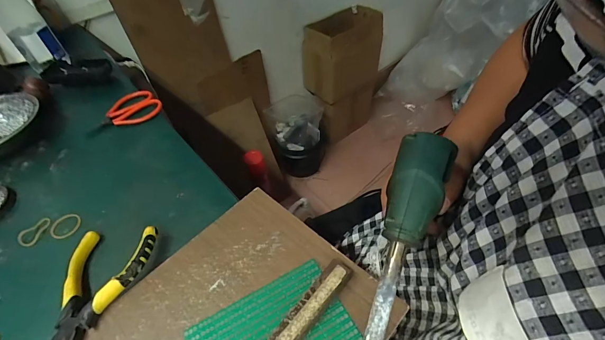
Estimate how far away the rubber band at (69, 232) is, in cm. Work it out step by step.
Edge pixels: (50, 234), (81, 217)
Actual span parallel to the image plane ≈ 4.0 cm
Span in pixels = √((81 − 50)² + (234 − 217)²) = 35 px
Focal length ≈ 310 px
Depth = focal length × actual span / span in pixels = 310 × 4.0 / 35 = 35.4 cm
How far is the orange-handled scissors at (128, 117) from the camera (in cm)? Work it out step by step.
Edge pixels: (87, 132), (162, 106)
Actual span parallel to the image plane ≈ 12.1 cm
Span in pixels = √((162 − 87)² + (132 − 106)²) = 79 px
Depth = focal length × actual span / span in pixels = 310 × 12.1 / 79 = 47.5 cm
